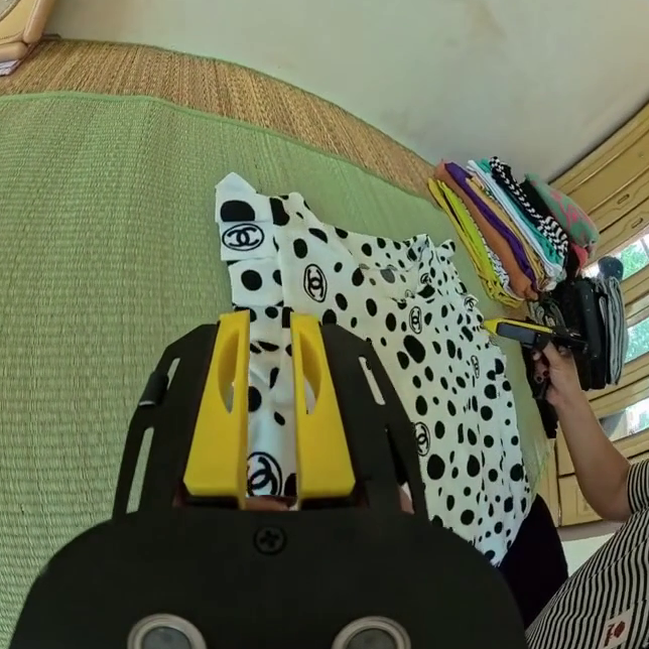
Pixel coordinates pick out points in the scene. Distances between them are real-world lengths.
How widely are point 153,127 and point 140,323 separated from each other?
0.226 meters

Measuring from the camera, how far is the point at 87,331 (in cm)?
13.5

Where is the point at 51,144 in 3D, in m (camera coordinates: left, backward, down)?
(0.239, -0.145, -0.172)

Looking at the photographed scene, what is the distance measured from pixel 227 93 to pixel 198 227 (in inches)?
11.37

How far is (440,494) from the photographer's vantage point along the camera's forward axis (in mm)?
265

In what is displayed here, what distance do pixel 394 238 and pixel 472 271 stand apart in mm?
289

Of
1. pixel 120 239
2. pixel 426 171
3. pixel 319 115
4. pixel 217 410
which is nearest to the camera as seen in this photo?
pixel 217 410

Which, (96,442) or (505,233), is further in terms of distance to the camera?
(505,233)

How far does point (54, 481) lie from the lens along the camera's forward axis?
94 mm

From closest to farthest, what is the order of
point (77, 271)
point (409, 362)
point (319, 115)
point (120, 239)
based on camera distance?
point (77, 271), point (120, 239), point (409, 362), point (319, 115)

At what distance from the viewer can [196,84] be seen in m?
0.293

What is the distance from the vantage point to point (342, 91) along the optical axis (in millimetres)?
510

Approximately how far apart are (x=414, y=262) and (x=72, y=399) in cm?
42.7

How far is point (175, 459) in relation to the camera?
60 millimetres

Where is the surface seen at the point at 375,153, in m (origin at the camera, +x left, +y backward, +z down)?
(-0.120, -0.539, -0.357)

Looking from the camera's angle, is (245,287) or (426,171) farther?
(426,171)

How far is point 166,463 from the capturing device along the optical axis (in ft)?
0.193

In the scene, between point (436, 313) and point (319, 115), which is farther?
point (319, 115)

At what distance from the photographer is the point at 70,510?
93 mm

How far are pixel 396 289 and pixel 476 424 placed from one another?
21.9cm

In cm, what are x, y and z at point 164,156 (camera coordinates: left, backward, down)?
(14.8, -21.7, -16.7)

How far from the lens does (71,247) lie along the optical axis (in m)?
0.141

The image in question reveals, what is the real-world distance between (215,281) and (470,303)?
0.427m
